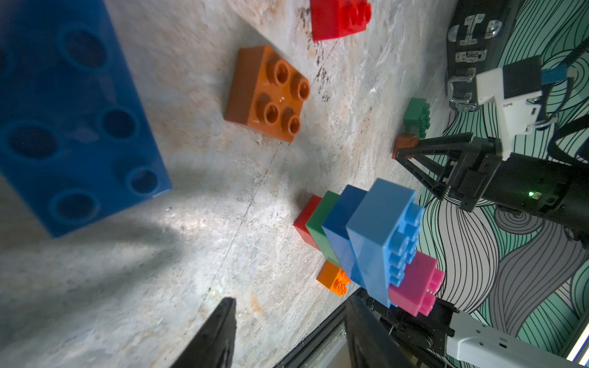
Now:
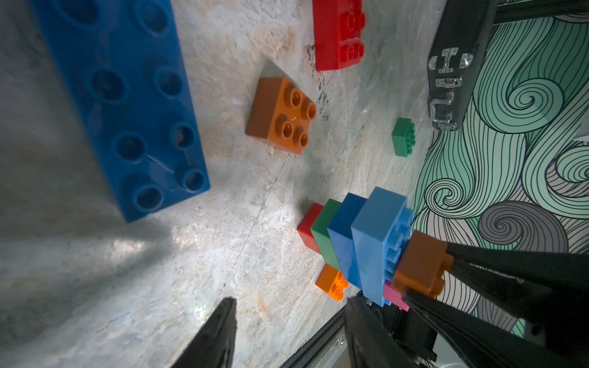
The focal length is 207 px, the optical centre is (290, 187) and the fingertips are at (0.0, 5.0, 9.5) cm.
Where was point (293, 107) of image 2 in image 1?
[279, 84]
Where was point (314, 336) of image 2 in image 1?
[316, 329]
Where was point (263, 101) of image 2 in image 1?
[242, 78]
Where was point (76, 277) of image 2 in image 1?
[11, 298]
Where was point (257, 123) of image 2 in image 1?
[237, 106]
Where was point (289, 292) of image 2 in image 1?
[287, 289]
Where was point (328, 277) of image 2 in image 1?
[329, 274]
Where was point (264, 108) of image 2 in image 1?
[244, 86]
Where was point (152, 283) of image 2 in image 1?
[117, 295]
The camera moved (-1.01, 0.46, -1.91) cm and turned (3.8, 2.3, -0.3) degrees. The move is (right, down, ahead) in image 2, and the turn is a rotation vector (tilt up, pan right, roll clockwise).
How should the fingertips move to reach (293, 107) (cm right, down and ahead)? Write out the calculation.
In image 1: (279, 84)
Lens distortion: small
Without the rotation = (279, 84) rotated by (-3.8, -2.3, 0.3) degrees = (272, 100)
Parallax in x = 272 − 293 = -21 px
Pixels from centre = 272 − 290 = -18 px
Depth = (focal length × move right − pixels from centre × move ahead) ÷ parallax = (207 × (-1.01) − (-18) × (-1.91)) ÷ (-21) = (-209.07 − 34.38) ÷ (-21) = -243.45 ÷ (-21) = 11.6 cm
Right of the camera ≈ 0.2 cm
Down from the camera ≈ -4.2 cm
From the fingertips = (right, down, depth) − fingertips = (0.2, -4.2, 11.6) − (0.0, 5.0, 9.5) = (0.2, -9.2, 2.1) cm
Between the fingers? no
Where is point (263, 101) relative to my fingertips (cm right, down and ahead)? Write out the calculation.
In image 1: (242, 78)
Lens distortion: small
Without the rotation = (242, 78) rotated by (-3.8, -2.3, 0.3) degrees = (235, 94)
Parallax in x = 235 − 263 = -28 px
Pixels from centre = 235 − 290 = -55 px
Depth = (focal length × move right − pixels from centre × move ahead) ÷ parallax = (207 × (-1.01) − (-55) × (-1.91)) ÷ (-28) = (-209.07 − 105.05) ÷ (-28) = -314.12 ÷ (-28) = 11.2 cm
Right of the camera ≈ -1.5 cm
Down from the camera ≈ -4.4 cm
From the fingertips = (right, down, depth) − fingertips = (-1.5, -4.4, 11.2) − (0.0, 5.0, 9.5) = (-1.5, -9.4, 1.7) cm
Between the fingers? no
